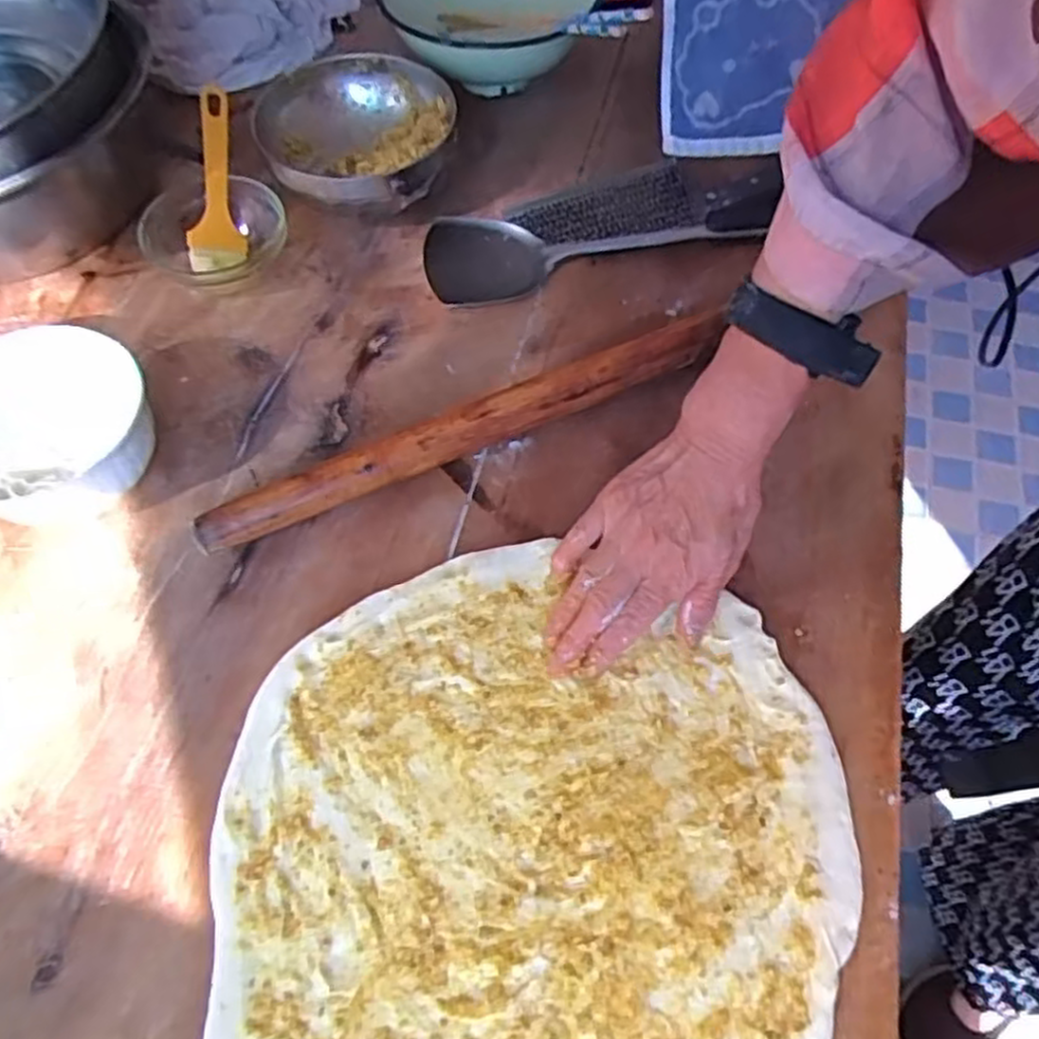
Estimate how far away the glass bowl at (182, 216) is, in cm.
57.1
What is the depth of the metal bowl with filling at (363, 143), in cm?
59.6
